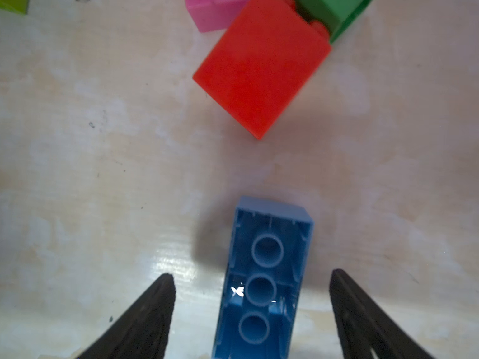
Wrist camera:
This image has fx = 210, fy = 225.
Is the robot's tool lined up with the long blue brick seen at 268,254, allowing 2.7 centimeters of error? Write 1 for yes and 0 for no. 1
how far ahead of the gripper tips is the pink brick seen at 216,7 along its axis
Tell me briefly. About 4.1 centimeters.
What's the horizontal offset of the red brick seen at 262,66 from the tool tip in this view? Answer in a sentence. That's 0.3 centimeters right.
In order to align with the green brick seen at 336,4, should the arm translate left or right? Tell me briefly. Hmm, right.
